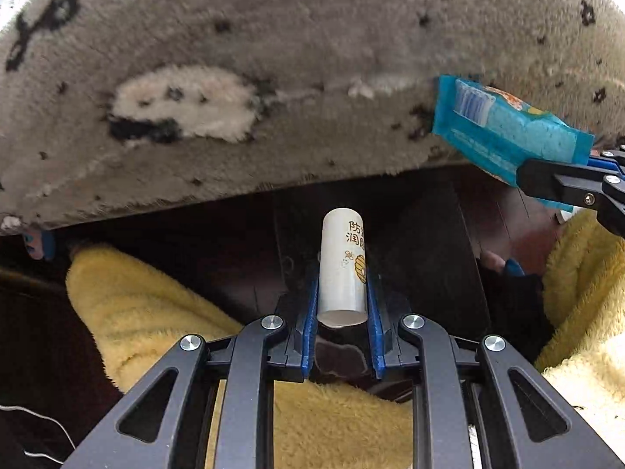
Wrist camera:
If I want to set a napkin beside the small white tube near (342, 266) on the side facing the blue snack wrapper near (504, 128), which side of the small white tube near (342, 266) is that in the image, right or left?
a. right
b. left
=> a.
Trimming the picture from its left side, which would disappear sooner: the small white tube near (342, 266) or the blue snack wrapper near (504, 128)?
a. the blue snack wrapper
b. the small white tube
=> b.
